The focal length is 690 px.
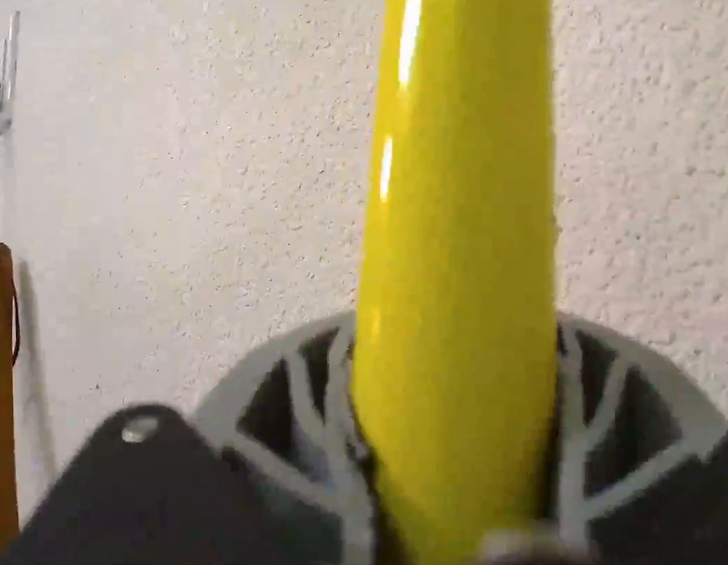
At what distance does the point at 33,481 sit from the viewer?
57.7 centimetres

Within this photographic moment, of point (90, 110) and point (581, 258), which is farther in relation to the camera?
point (90, 110)

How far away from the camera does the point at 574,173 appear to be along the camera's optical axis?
0.195 metres

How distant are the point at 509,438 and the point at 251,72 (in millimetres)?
276

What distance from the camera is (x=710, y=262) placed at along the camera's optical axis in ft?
0.546

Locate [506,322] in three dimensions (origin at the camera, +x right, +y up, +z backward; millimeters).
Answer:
(18, -6, -90)

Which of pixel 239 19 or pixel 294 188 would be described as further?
pixel 239 19

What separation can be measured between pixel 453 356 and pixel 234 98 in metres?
0.278

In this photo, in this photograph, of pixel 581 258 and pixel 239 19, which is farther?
pixel 239 19

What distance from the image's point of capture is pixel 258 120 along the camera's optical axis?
1.055 feet

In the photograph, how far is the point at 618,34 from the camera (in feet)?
0.589

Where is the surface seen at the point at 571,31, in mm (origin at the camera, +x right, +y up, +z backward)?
(62, 74, -191)

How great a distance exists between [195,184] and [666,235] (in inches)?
10.19

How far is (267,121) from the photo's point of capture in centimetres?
31.5

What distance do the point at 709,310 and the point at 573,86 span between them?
0.247 feet

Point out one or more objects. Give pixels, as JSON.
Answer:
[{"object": "pole", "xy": [462, 13]}]

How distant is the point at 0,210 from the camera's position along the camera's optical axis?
2.164 feet

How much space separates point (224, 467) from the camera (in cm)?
8.1
